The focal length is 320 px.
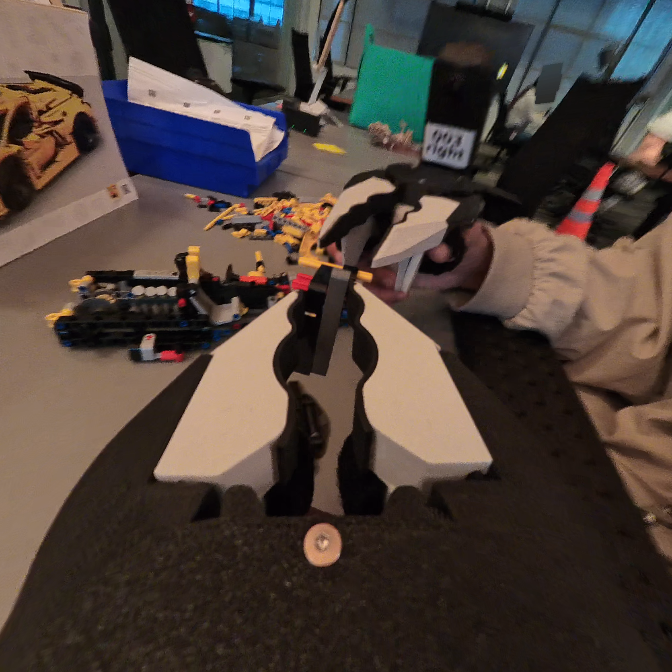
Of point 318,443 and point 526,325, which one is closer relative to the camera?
point 318,443

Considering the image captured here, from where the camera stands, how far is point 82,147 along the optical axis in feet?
1.142

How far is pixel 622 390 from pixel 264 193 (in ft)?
1.819

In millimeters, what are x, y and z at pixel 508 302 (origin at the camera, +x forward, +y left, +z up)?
(326, -173, 35)

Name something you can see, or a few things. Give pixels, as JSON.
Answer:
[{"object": "yellow axle", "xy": [334, 266]}]

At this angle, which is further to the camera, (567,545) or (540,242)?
(540,242)

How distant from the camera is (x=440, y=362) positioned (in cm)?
9.2

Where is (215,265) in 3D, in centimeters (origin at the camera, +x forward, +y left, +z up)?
(35.8, 13.6, 8.0)

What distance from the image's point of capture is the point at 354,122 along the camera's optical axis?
126.2 cm

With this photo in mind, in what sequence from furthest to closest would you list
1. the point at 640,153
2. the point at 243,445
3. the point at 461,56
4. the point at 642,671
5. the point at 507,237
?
the point at 640,153 → the point at 507,237 → the point at 461,56 → the point at 243,445 → the point at 642,671

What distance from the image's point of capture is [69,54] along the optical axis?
1.017 feet

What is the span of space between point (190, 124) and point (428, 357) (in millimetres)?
515

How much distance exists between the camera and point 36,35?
10.90 inches

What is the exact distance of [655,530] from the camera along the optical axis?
0.857ft

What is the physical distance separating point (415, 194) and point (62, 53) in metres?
0.380

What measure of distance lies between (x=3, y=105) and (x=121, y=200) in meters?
0.149

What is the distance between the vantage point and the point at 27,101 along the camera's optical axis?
0.283 metres

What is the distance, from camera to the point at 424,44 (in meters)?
4.565
